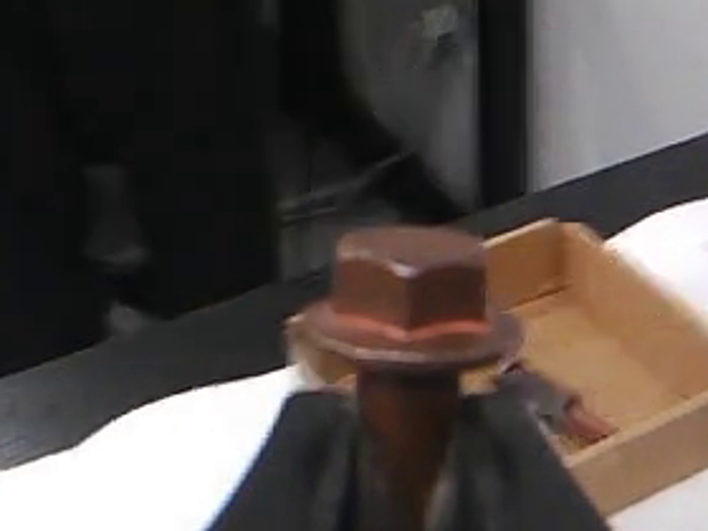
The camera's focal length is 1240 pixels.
> What distance separates the spot at column 438, row 317 from the camera in millimetres? Answer in JSON.
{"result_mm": 106}
> Now find how far the spot at column 529, row 201 is from the rusty bolt near column 408, row 302. I need it in millimetres. Answer in JSON.
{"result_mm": 648}
> How far does the camera sit from the rusty bolt near column 408, row 302 in millimetres? Answer in JSON.
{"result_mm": 104}
